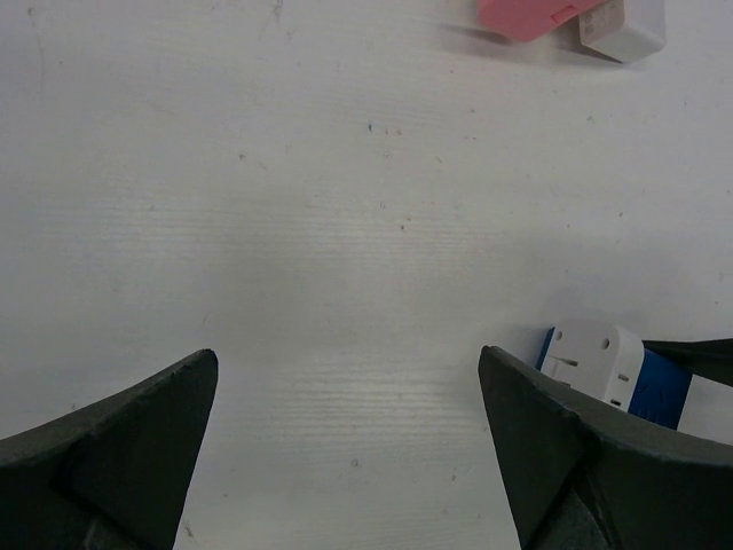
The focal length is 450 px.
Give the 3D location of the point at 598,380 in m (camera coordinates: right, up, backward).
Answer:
(0.112, -0.051, -0.220)

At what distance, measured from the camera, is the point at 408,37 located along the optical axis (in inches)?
10.78

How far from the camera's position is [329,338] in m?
0.260

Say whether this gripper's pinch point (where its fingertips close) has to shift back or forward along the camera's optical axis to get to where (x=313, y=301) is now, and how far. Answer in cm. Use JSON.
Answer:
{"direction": "forward", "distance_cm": 11.0}

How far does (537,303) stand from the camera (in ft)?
0.966

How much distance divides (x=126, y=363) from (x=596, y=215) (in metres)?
0.306

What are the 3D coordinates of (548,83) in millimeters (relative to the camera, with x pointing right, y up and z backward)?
(117, 132, -298)

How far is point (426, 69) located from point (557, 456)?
250 millimetres

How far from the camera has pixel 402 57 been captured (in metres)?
0.273

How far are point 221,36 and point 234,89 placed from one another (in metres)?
0.031

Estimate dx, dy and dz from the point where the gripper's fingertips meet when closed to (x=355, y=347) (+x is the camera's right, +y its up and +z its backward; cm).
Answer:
(-0.3, -1.6, -11.6)

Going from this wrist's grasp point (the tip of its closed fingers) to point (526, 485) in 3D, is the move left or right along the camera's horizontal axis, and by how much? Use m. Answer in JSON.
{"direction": "right", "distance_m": 0.045}

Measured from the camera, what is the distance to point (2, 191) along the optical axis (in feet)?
0.724

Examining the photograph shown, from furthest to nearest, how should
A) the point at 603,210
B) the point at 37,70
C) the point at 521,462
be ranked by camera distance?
1. the point at 603,210
2. the point at 37,70
3. the point at 521,462

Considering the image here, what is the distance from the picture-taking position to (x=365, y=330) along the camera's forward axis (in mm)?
266

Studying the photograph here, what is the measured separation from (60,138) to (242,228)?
10.1 centimetres

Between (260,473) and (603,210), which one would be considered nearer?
(260,473)

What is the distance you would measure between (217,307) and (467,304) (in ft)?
0.492

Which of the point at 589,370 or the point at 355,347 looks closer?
the point at 589,370

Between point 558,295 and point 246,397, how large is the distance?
208 mm

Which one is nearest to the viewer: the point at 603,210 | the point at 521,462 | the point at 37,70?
the point at 521,462

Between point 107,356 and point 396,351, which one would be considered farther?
point 396,351

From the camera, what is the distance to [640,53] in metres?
0.296

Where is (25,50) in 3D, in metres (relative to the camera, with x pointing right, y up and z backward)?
(-0.176, 0.115, -0.224)

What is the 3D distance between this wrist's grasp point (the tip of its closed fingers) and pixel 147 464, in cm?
6.7

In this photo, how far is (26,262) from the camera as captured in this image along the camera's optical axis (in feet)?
0.731

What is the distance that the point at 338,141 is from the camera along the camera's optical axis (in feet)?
0.861
